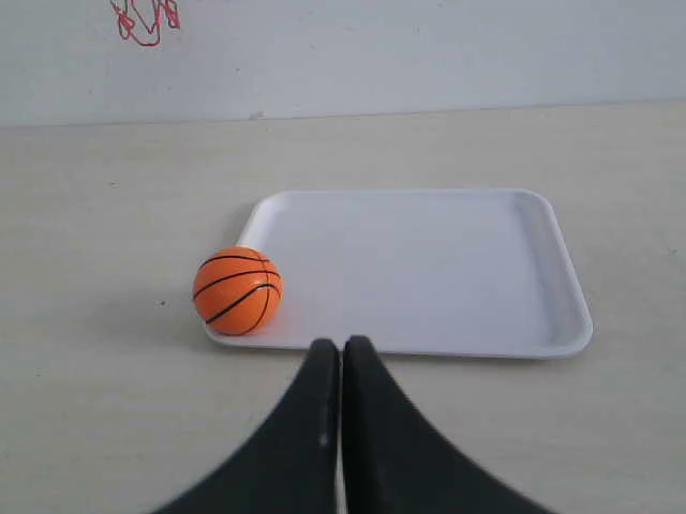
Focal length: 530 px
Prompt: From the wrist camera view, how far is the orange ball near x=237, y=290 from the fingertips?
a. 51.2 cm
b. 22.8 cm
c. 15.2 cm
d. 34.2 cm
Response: b

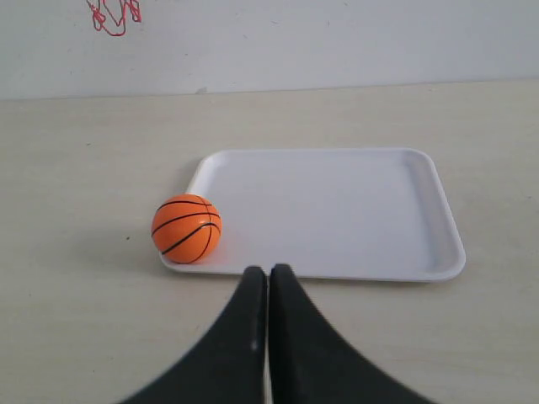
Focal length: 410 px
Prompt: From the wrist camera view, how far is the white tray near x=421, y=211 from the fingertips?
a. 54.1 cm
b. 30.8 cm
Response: b

